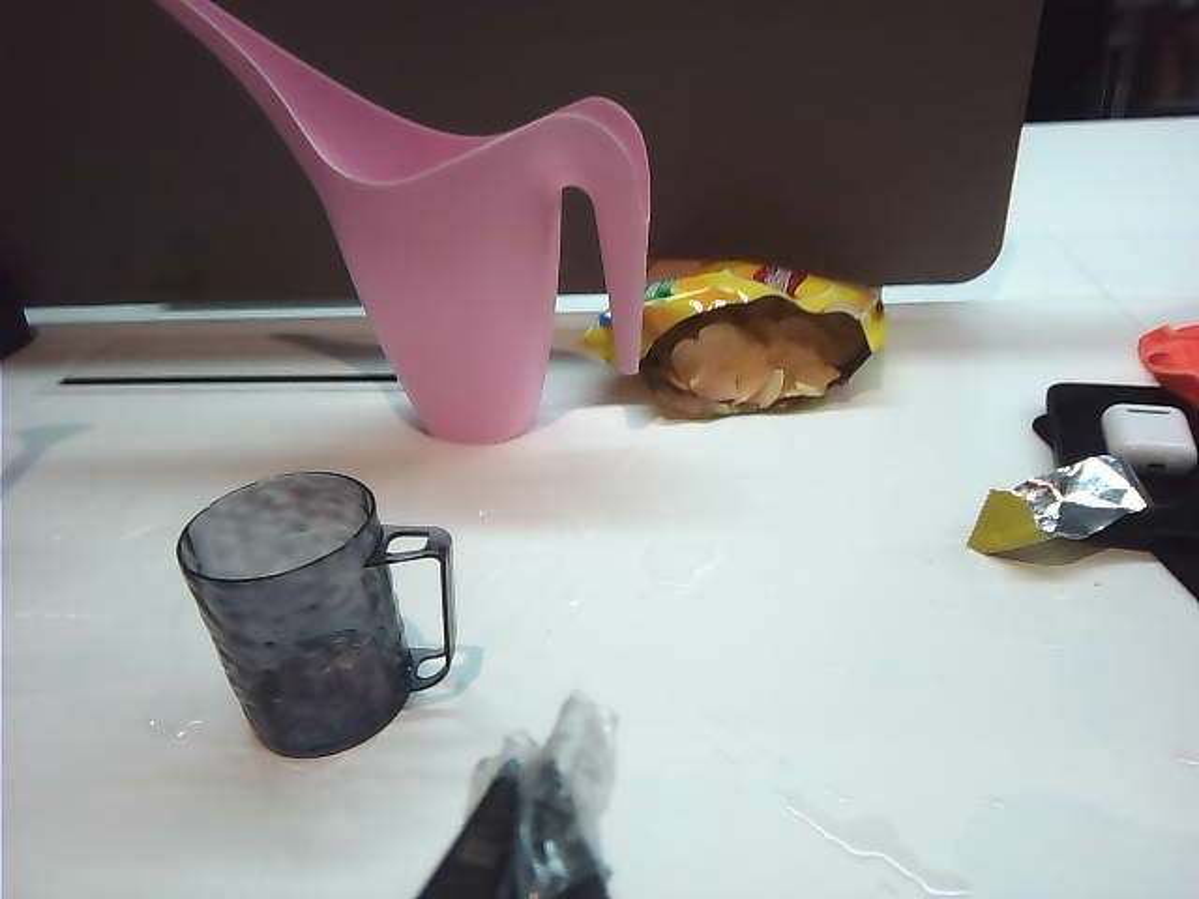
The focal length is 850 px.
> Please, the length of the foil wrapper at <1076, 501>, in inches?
around 3.6 inches
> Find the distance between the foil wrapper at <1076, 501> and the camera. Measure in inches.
around 17.4 inches
